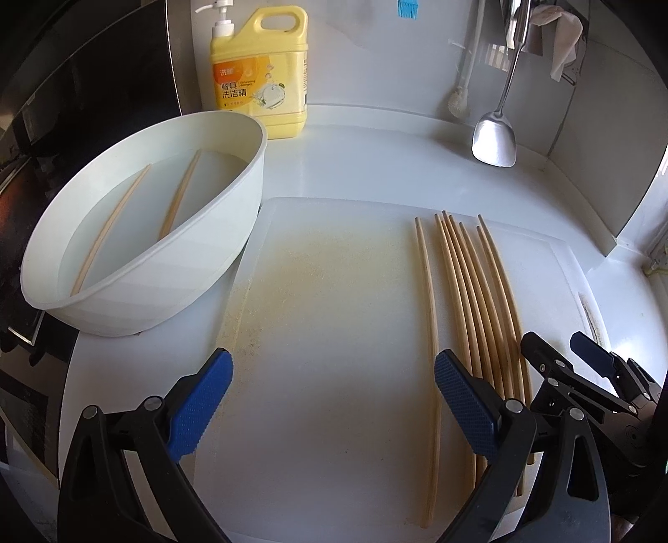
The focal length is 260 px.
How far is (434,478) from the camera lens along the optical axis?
10.5 centimetres

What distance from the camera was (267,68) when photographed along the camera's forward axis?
9.78 inches

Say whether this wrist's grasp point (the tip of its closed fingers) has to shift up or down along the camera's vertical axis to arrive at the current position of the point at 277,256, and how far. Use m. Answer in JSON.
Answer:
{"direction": "up", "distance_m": 0.053}

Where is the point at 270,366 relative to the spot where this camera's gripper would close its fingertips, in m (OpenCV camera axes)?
(-0.038, 0.018, 0.016)

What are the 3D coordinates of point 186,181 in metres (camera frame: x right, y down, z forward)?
(-0.162, -0.108, 0.233)

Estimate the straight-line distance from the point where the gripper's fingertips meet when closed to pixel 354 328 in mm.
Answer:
36

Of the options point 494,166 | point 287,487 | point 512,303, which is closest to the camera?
point 287,487

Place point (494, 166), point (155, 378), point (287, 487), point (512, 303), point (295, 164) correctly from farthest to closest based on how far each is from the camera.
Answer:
point (494, 166) → point (295, 164) → point (512, 303) → point (155, 378) → point (287, 487)

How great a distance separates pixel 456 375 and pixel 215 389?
0.097m

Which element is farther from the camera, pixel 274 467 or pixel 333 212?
pixel 333 212

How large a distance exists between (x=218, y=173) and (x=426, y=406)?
28.9cm

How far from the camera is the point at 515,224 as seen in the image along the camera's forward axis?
0.852ft

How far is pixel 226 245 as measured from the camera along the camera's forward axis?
0.545 ft

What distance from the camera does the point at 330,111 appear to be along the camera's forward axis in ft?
1.227

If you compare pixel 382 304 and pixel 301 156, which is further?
pixel 301 156

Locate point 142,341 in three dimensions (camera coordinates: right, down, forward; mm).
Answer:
(-149, 48, 154)

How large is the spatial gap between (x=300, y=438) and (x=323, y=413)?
20 millimetres

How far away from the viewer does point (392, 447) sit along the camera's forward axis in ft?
0.392

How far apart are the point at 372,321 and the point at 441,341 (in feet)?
0.163

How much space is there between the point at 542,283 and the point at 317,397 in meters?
0.236

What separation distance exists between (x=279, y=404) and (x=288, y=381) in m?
0.015

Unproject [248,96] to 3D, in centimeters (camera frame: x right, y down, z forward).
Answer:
(-12.1, -25.8, 27.9)

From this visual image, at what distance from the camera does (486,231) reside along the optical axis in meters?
0.223

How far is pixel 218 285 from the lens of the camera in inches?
7.35

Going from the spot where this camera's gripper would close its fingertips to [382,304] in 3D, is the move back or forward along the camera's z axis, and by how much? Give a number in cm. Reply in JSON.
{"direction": "forward", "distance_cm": 4.4}

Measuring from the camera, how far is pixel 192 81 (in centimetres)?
29.0
